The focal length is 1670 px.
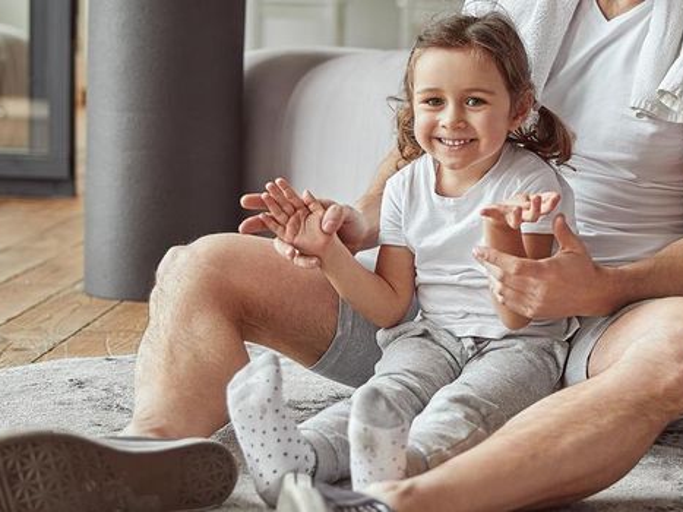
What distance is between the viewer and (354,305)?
1.66 m

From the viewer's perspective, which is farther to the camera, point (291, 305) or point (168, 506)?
point (291, 305)

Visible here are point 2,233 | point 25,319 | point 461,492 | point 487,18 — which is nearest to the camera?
point 461,492

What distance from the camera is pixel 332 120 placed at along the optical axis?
8.42 feet

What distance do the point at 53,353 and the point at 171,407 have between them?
0.77 meters

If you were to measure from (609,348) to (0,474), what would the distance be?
565mm

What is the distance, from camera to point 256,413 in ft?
4.52

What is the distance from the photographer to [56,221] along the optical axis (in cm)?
384

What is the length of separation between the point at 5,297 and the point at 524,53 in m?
1.36

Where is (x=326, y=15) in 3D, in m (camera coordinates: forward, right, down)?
(5.00, -0.04, -0.72)

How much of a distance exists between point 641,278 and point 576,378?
0.11 m

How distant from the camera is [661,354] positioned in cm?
146

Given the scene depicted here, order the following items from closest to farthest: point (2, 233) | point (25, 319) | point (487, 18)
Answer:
point (487, 18), point (25, 319), point (2, 233)

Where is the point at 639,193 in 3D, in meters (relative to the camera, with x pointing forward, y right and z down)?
(1.74, 0.31, -0.07)

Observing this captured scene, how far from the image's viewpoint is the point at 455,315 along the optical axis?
5.44ft

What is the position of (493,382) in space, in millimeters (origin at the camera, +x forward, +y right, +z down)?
(1524, 139, 116)

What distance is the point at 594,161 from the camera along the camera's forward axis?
69.5 inches

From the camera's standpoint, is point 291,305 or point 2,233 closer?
point 291,305

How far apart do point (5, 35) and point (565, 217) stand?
288cm

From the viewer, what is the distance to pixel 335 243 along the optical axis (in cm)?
159

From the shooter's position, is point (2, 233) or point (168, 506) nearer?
point (168, 506)

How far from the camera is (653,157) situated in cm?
173

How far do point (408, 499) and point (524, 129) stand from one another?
0.53 metres
